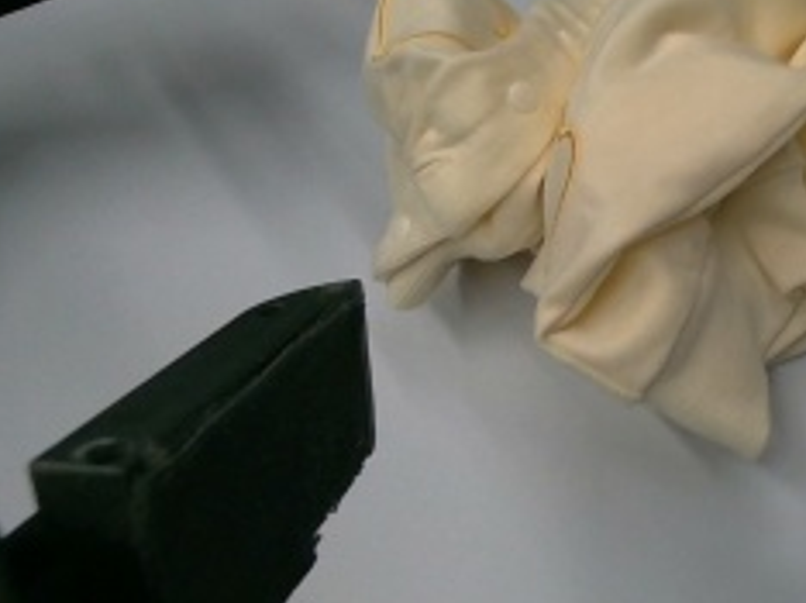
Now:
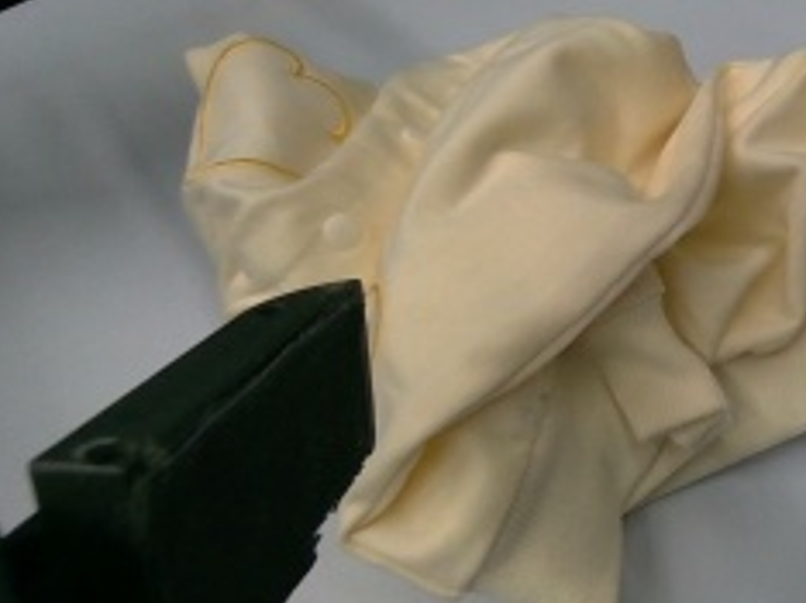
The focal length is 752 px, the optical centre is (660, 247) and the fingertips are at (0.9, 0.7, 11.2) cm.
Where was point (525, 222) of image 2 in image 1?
[700, 81]
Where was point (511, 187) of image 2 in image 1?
[684, 56]
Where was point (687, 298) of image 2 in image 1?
out of view
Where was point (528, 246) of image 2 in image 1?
[706, 97]
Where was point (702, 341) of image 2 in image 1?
out of view
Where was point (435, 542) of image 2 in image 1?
[622, 345]
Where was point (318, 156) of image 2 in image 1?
[494, 40]
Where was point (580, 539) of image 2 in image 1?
[736, 366]
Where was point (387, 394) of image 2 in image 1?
[583, 215]
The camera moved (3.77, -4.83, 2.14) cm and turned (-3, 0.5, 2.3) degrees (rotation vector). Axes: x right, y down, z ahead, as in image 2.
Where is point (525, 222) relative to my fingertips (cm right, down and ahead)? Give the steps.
In image 1: (700, 81)
Lens distortion: small
With the camera's turn undone = (700, 81) rotated by (3, -0.5, -2.3) degrees = (686, 38)
Shift in y = 38 - 222 = -184 px
Pixels from centre = 38 - 247 = -209 px
Depth = (focal length × move down - pixels from centre × move ahead) / shift = (752 × (-4.83) - (-209) × 2.14) / (-184) = (-3632.16 - (-447.26)) / (-184) = -3184.9 / (-184) = 17.3 cm
Right of the camera = (x - centre x) × depth / focal length = (525 - 660) × 17.3 / 752 = -3.1 cm
Down from the camera = (y - centre y) × depth / focal length = (222 - 247) × 17.3 / 752 = -0.6 cm
From the fingertips = (right, down, depth) - fingertips = (-3.1, -0.6, 17.3) - (0.9, 0.7, 11.2) = (-4.0, -1.3, 6.1) cm
Between the fingers? no
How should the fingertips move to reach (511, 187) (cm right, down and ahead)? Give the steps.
In image 1: (684, 56)
Lens distortion: small
With the camera's turn undone = (684, 56) rotated by (3, -0.5, -2.3) degrees = (669, 13)
Shift in y = 13 - 187 = -174 px
Pixels from centre = 13 - 247 = -234 px
Depth = (focal length × move down - pixels from centre × move ahead) / shift = (752 × (-4.83) - (-234) × 2.14) / (-174) = (-3632.16 - (-500.76)) / (-174) = -3131.4 / (-174) = 18.0 cm
Right of the camera = (x - centre x) × depth / focal length = (511 - 660) × 18.0 / 752 = -3.6 cm
Down from the camera = (y - centre y) × depth / focal length = (187 - 247) × 18.0 / 752 = -1.4 cm
From the fingertips = (right, down, depth) - fingertips = (-3.6, -1.4, 18.0) - (0.9, 0.7, 11.2) = (-4.5, -2.1, 6.8) cm
Between the fingers? no
